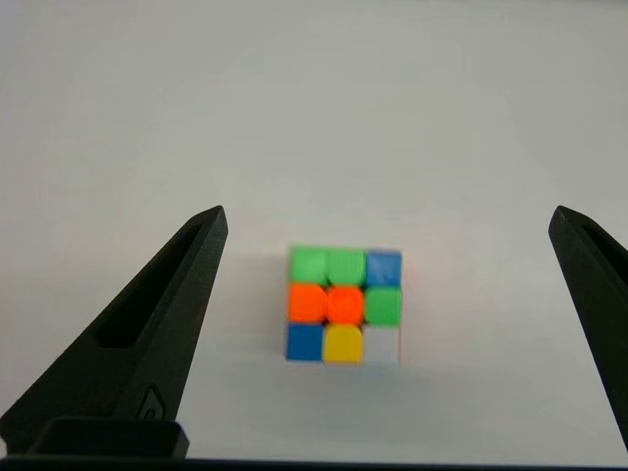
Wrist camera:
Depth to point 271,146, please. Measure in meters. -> around 0.306 metres
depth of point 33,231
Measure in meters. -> around 0.296 metres
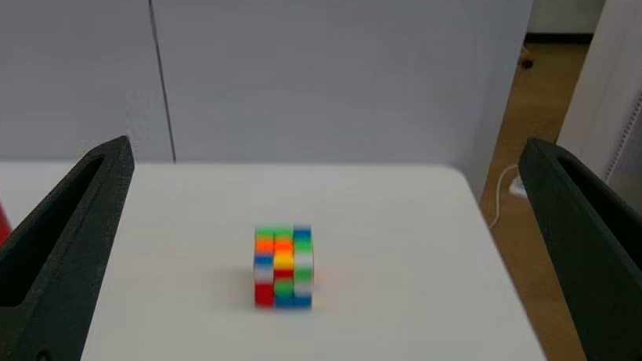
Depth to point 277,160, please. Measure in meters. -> around 0.716 metres
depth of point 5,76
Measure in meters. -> around 0.620 metres
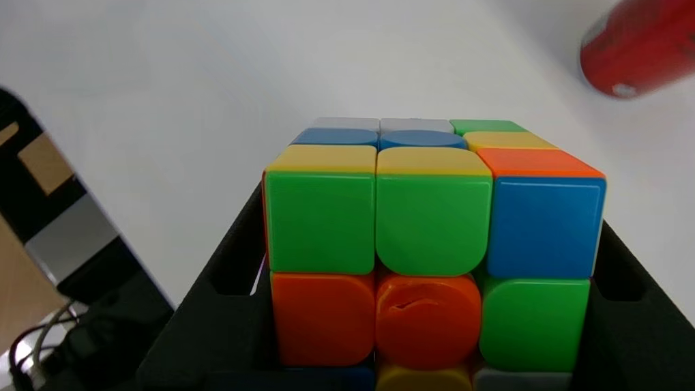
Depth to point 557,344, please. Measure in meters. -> around 0.084 metres
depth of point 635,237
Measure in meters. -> around 0.314 metres
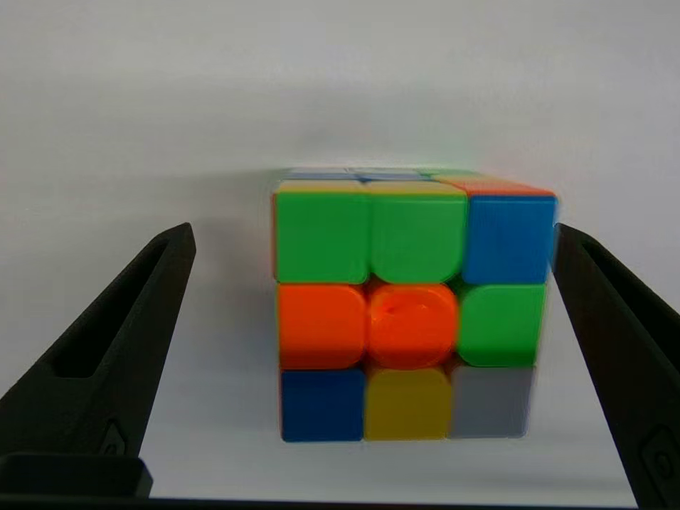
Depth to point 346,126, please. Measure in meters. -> around 0.153 metres
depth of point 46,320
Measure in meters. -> around 0.162 metres
